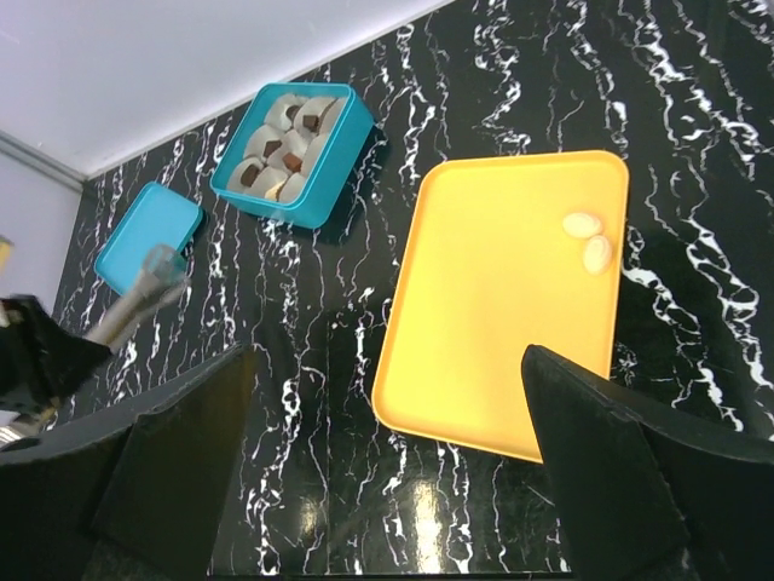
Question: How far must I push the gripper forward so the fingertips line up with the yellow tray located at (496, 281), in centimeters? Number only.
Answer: 24.1

